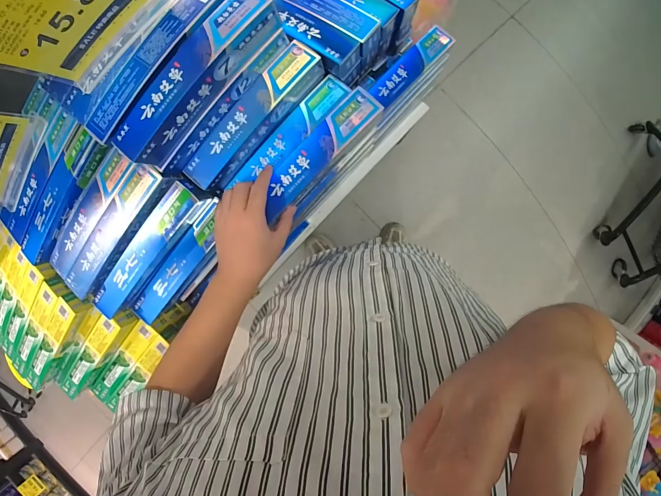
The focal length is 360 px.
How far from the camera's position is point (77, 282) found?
0.402m

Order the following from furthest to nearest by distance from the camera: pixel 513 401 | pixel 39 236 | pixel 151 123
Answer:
pixel 39 236 → pixel 151 123 → pixel 513 401

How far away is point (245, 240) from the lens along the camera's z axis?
407mm

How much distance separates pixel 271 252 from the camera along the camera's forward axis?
1.379ft

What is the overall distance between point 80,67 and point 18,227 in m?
0.260

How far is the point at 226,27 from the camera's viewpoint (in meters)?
0.293

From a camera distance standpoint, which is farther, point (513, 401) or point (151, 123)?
point (151, 123)

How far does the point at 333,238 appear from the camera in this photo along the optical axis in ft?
4.625

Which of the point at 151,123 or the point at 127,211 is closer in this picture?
the point at 151,123

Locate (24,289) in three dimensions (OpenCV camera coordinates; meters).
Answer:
(-0.459, 0.047, 0.388)

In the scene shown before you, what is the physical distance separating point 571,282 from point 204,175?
1542mm

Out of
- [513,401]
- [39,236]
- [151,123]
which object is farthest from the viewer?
[39,236]

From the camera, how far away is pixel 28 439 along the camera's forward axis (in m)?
1.660

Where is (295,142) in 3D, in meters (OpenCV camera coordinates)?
(-0.043, -0.141, 0.461)

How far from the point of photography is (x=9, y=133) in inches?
11.85

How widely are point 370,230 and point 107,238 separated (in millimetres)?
1082

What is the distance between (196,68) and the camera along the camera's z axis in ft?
0.985

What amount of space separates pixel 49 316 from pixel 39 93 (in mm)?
331

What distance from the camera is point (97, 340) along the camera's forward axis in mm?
445

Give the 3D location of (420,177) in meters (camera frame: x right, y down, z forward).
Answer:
(0.343, -0.268, 1.294)

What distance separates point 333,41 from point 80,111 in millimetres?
308

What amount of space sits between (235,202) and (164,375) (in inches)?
8.90
